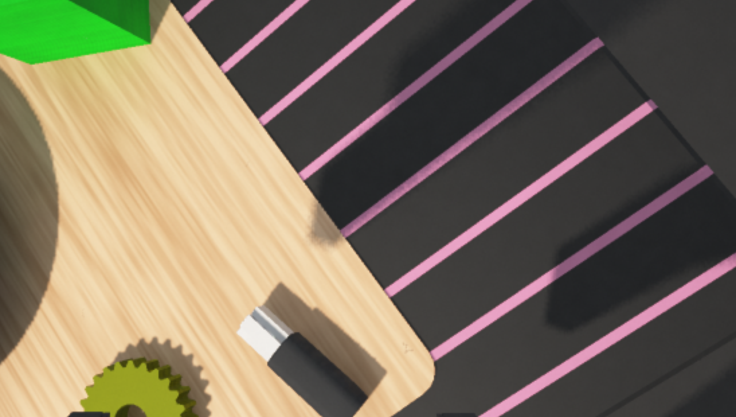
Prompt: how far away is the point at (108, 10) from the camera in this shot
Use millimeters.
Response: 229 mm

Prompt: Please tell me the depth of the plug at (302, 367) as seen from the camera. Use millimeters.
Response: 223 mm

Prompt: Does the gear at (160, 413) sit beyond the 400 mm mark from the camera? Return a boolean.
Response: false

